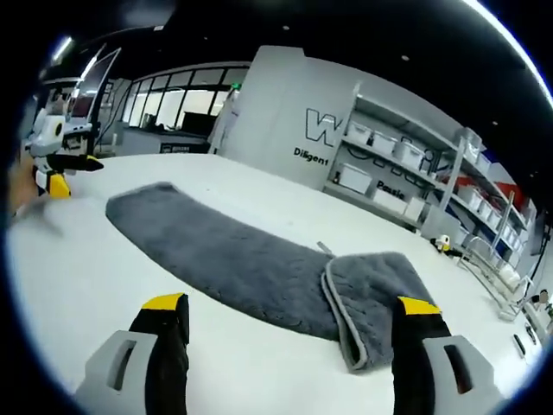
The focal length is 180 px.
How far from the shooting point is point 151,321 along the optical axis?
0.065 metres

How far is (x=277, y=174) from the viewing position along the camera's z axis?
2697 millimetres

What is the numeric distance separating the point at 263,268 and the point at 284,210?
0.272m

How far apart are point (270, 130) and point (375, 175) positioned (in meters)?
1.654

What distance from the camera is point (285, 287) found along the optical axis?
0.669ft

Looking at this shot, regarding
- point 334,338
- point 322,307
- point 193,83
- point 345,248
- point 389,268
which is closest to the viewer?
point 334,338

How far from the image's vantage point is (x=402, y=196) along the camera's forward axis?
7.522ft

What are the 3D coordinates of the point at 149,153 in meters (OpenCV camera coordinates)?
(-1.739, -0.789, 1.733)

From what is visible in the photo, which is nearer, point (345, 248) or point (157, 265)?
point (157, 265)

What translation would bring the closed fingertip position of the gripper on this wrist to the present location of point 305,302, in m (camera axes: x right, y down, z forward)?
(0.010, 0.043, 0.063)

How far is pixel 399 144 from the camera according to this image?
5.680 ft

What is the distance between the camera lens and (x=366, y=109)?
6.244 feet

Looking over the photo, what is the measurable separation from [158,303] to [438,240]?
43.34 inches

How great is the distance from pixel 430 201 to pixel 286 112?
8.350ft

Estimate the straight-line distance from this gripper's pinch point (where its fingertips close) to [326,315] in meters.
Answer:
0.080

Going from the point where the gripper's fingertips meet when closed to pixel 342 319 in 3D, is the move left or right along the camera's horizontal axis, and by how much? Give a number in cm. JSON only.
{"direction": "right", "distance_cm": 4.8}

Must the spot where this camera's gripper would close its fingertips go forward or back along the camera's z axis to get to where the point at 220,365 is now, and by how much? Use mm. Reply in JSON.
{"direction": "back", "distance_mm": 28}

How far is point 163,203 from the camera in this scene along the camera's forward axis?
271 millimetres

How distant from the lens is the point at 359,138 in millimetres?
1887

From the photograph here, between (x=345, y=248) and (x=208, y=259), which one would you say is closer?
(x=208, y=259)

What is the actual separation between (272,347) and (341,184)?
217.0 centimetres

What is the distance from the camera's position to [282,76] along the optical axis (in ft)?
7.208

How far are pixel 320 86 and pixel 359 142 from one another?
1184 millimetres

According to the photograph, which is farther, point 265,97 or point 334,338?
point 265,97

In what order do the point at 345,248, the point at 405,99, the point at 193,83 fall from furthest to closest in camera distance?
the point at 193,83
the point at 405,99
the point at 345,248

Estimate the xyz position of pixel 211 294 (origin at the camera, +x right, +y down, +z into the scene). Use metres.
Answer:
(-0.077, 0.080, 0.163)

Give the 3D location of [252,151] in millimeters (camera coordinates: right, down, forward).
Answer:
(-508, -964, 2607)
